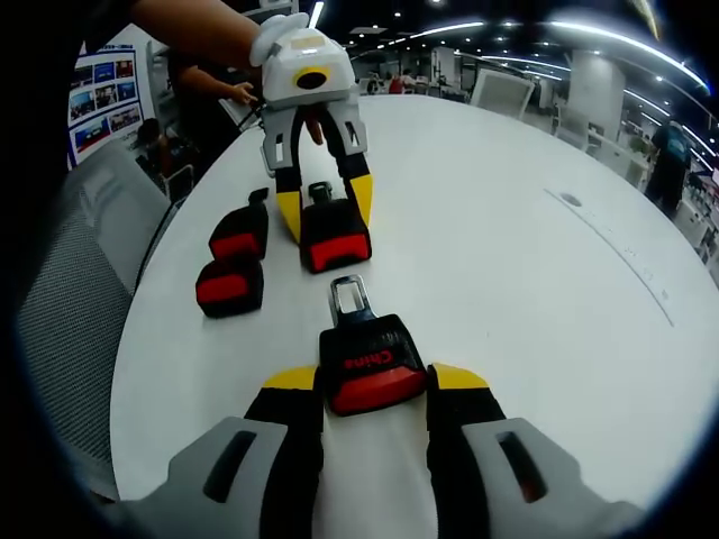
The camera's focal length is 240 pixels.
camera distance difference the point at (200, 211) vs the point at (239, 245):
12.2 cm
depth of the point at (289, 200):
20.1 cm
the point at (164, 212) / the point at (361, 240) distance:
36.9 cm
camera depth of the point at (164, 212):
29.4 cm
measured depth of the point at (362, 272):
19.3 cm
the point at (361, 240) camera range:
18.6 cm
